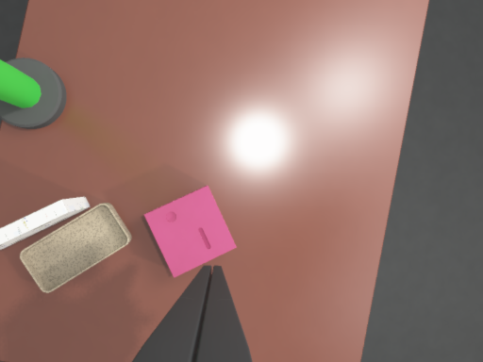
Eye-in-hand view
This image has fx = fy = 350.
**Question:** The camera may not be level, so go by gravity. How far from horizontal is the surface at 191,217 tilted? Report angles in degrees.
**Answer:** about 0°

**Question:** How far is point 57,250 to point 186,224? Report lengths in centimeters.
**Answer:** about 17.9 cm

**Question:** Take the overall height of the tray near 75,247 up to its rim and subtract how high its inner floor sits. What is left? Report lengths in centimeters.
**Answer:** about 1.6 cm

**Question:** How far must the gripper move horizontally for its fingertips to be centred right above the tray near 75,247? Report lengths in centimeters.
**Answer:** about 17.1 cm

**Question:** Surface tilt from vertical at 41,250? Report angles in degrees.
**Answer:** about 89°

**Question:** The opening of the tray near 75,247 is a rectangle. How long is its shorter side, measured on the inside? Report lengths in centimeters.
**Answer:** about 6.1 cm

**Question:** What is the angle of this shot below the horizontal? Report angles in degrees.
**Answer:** about 83°

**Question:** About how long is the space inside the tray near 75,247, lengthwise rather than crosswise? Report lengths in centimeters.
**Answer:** about 12.4 cm

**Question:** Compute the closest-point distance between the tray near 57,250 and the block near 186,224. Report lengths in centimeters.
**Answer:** about 3.3 cm

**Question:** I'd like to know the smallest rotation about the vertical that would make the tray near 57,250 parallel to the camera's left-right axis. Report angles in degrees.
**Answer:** about 32°

